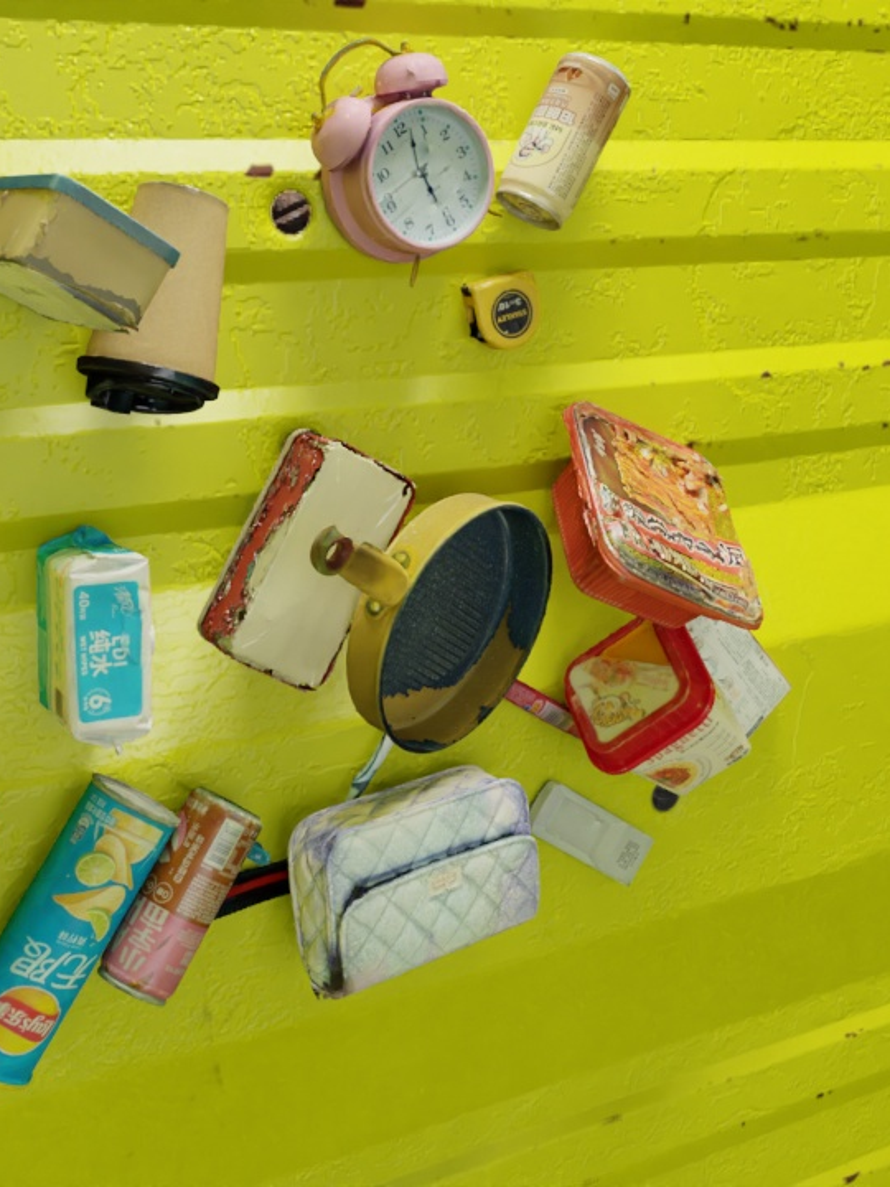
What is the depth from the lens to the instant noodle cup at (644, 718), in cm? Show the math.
Edge pixels: (605, 638), (691, 791)
Physical span parallel to the image plane: about 14.1 cm
Apparent span = sqrt((691 - 605)^2 + (791 - 638)^2) = 176 px
Focal length: about 1510 px
Distance from the camera = focal length * physical span / apparent span = 1510 * 14.1 / 176 = 121.0 cm
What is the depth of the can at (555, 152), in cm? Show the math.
Edge pixels: (603, 59), (522, 221)
Physical span parallel to the image plane: about 13.2 cm
Apparent span = sqrt((603 - 522)^2 + (221 - 59)^2) = 181 px
Distance from the camera = focal length * physical span / apparent span = 1510 * 13.2 / 181 = 110.1 cm
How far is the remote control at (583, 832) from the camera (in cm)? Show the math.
Edge pixels: (532, 802), (643, 862)
Physical span parallel to the image plane: about 10.6 cm
Apparent span = sqrt((643 - 532)^2 + (862 - 802)^2) = 126 px
Distance from the camera = focal length * physical span / apparent span = 1510 * 10.6 / 126 = 127.0 cm
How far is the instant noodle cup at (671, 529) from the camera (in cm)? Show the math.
Edge pixels: (565, 409), (757, 628)
Physical span parallel to the image plane: about 22.5 cm
Apparent span = sqrt((757 - 565)^2 + (628 - 409)^2) = 291 px
Distance from the camera = focal length * physical span / apparent span = 1510 * 22.5 / 291 = 116.8 cm
